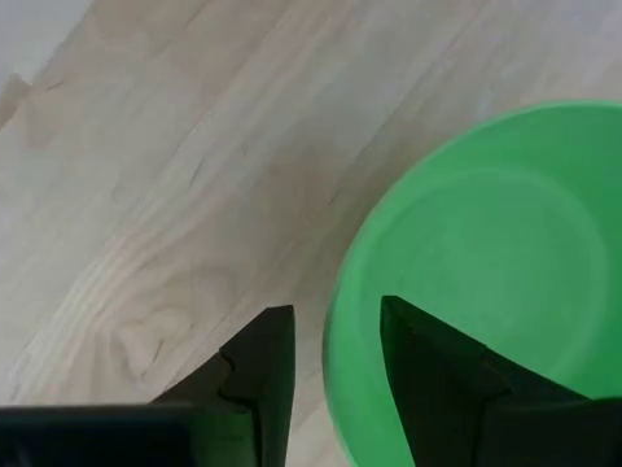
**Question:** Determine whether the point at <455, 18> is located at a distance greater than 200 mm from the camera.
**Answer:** no

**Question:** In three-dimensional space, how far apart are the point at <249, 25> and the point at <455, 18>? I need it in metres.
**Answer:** That's roughly 0.064 m.

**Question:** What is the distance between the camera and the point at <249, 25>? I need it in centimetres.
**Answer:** 12.7 cm, roughly.

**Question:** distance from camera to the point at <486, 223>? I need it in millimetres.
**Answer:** Looks like 125 mm.

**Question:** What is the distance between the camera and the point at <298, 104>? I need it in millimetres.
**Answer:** Roughly 133 mm.

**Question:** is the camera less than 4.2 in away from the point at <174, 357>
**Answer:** no

